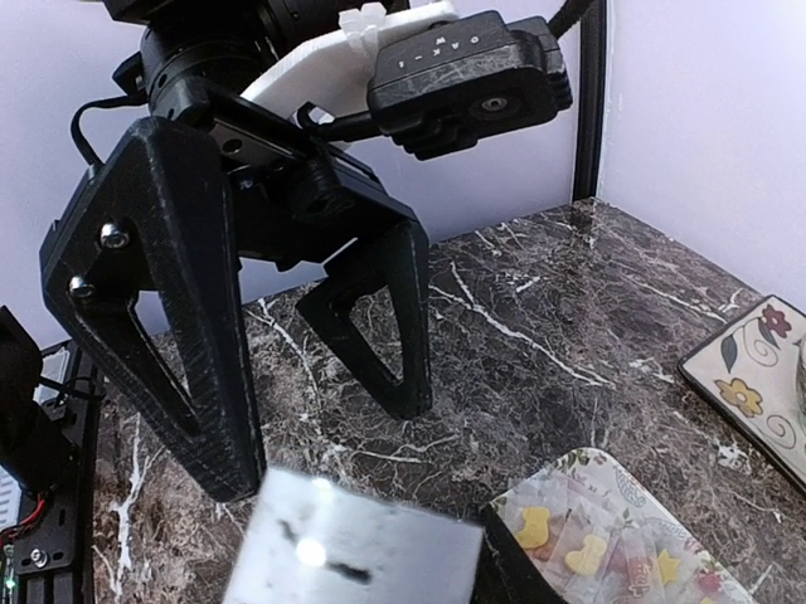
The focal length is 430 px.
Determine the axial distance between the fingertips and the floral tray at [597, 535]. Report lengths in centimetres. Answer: Roughly 7.2cm ahead of the tips.
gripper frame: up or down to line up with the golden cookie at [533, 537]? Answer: Move the gripper down.
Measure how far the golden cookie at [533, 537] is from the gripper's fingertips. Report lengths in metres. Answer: 0.173m away.
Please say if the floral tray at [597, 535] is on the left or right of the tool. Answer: Going by the photo, right.
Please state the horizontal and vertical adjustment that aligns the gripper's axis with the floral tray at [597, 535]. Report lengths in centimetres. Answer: You'd move 12.4cm to the right and 13.2cm down.
